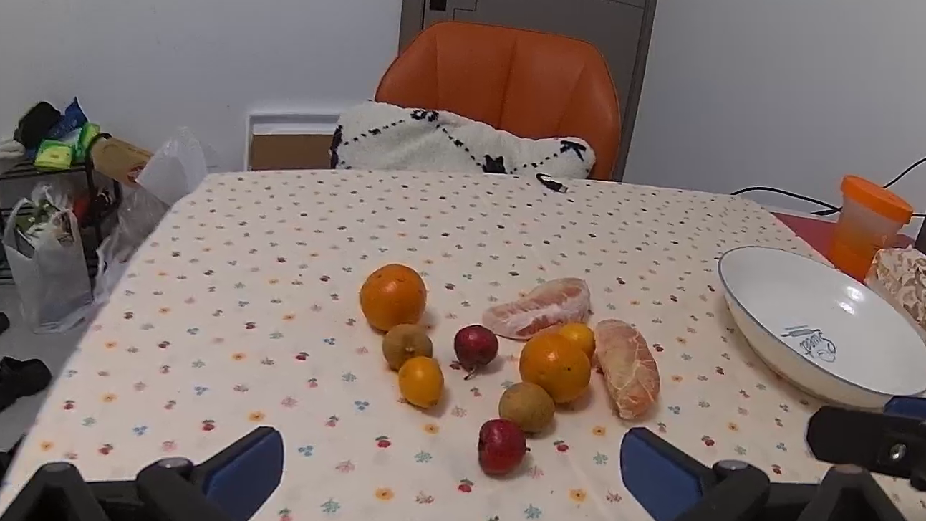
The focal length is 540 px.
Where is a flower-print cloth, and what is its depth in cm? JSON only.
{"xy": [316, 272], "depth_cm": 37.5}
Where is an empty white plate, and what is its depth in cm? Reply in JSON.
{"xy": [825, 326], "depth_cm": 37.7}
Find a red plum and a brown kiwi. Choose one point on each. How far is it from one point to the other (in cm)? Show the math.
Red plum: pixel (500, 446), depth ≈ 23.2 cm
Brown kiwi: pixel (526, 406), depth ≈ 25.4 cm
Difference across the image ≈ 2.0 cm
Depth difference = 25.4 - 23.2 = 2.2 cm
Straight-line distance = sqrt(difference across the image^2 + depth difference^2) = sqrt(2.0^2 + 2.2^2) = 3.0 cm
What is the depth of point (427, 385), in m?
0.265
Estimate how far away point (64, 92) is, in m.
1.368
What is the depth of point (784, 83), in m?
1.070
